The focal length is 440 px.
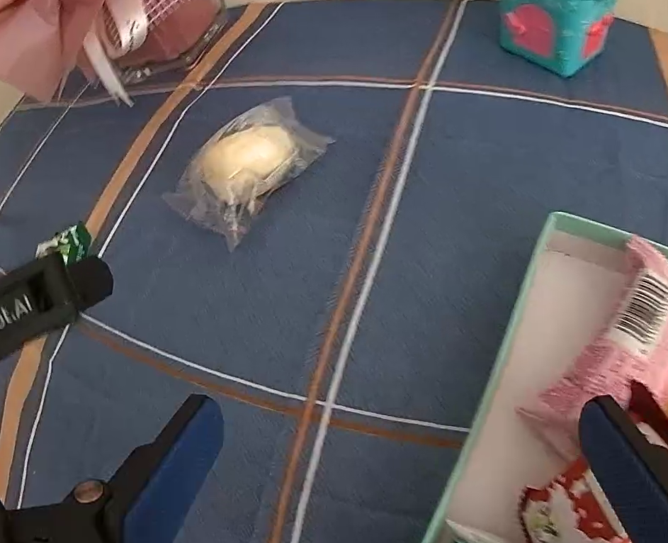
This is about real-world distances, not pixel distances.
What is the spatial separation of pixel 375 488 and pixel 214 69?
0.380 meters

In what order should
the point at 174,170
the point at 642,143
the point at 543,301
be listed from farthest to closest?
the point at 174,170, the point at 642,143, the point at 543,301

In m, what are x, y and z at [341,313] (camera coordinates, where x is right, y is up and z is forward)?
(0.004, -0.022, 0.228)

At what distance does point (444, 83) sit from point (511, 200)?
0.388 feet

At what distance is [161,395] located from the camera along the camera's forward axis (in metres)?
0.229

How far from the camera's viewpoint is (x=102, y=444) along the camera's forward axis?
0.729ft

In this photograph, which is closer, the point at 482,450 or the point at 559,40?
the point at 482,450

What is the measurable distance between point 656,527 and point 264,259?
0.763 ft

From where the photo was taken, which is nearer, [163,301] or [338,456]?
[338,456]

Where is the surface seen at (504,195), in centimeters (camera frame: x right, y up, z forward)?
(9.9, 4.5, 23.7)

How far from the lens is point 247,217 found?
0.827ft

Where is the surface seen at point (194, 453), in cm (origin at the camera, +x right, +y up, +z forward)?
(-3.3, -4.1, 9.1)

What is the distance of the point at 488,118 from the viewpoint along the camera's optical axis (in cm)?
26.9

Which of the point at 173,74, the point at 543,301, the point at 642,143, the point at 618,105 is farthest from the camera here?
the point at 173,74

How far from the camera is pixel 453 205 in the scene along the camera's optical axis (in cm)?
24.2

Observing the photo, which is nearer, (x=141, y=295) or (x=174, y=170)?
(x=141, y=295)

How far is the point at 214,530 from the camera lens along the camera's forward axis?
0.611 feet

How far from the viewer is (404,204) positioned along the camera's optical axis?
250 millimetres

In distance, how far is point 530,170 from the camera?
9.51 inches

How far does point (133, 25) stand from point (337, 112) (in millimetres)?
184

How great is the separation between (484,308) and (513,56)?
0.740 ft

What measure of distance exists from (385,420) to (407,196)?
0.130 m

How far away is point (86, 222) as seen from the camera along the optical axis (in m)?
0.319
